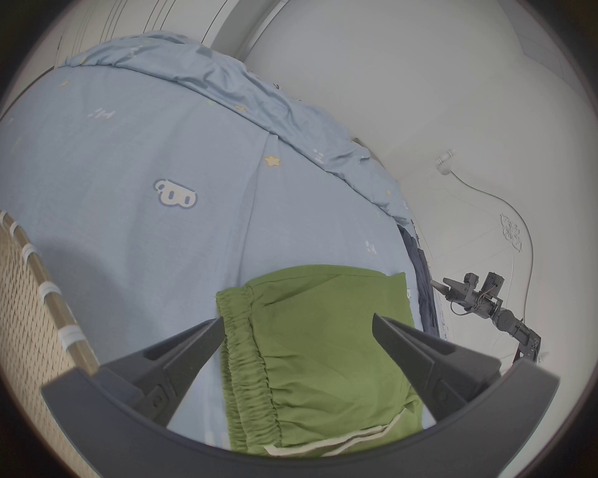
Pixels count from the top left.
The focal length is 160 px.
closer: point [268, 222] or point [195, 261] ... point [195, 261]
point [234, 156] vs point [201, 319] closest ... point [201, 319]
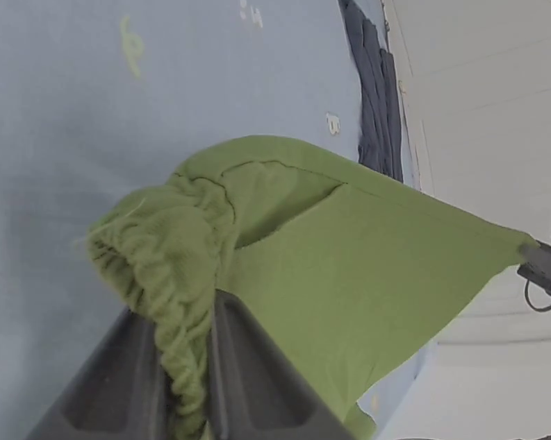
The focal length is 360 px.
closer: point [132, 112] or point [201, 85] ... point [132, 112]
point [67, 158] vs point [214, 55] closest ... point [67, 158]
